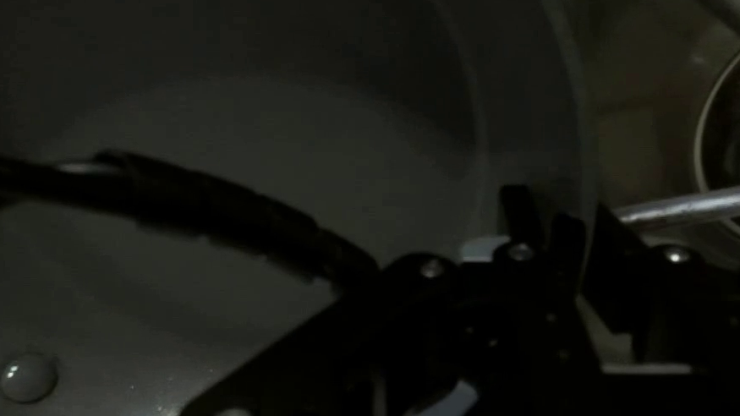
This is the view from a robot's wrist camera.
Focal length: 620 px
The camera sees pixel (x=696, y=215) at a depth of 16 cm.
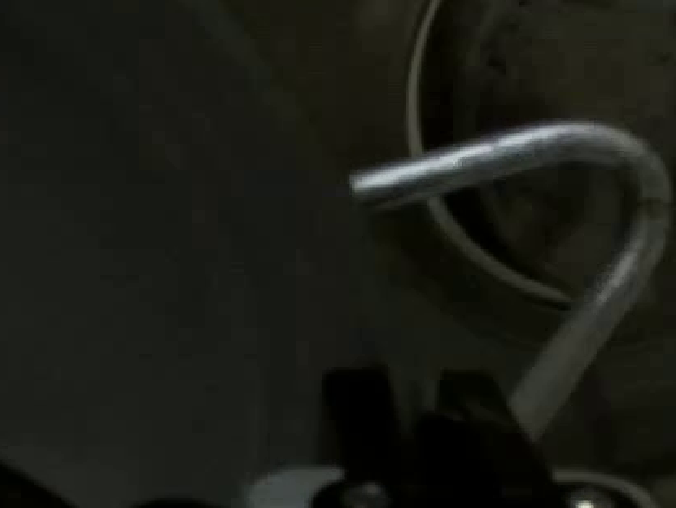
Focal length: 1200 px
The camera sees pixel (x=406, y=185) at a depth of 20 cm.
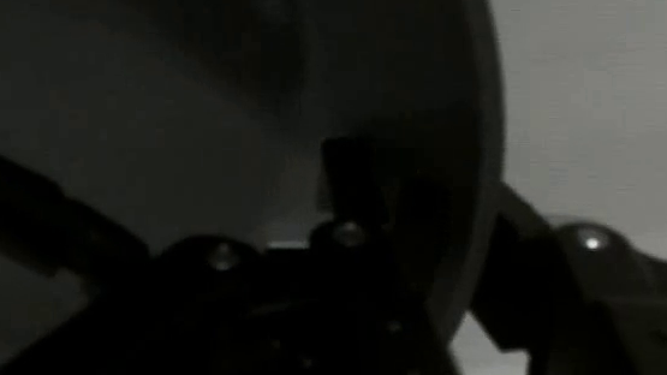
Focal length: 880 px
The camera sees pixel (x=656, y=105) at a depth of 23 cm.
